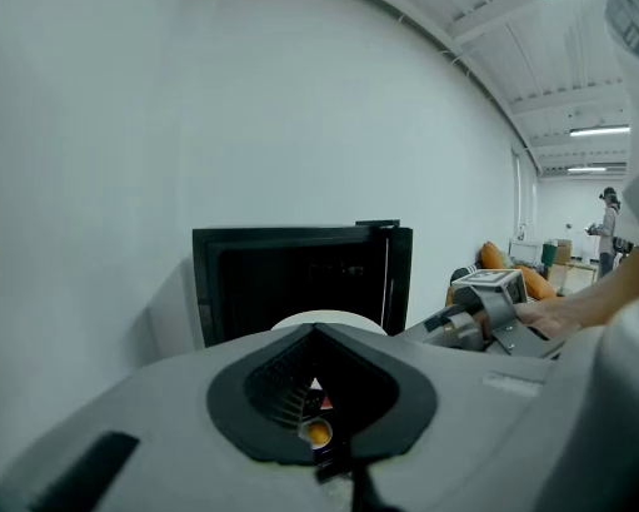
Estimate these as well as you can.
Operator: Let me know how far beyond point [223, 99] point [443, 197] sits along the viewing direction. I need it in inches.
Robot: 25.7 inches.
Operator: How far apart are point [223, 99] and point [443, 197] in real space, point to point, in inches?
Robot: 54.3 inches.
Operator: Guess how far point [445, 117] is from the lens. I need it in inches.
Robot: 42.2 inches.
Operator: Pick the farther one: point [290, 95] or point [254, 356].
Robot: Point [290, 95].
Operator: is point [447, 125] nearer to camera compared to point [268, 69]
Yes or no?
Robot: No.
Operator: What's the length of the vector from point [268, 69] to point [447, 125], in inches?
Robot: 52.0 inches.
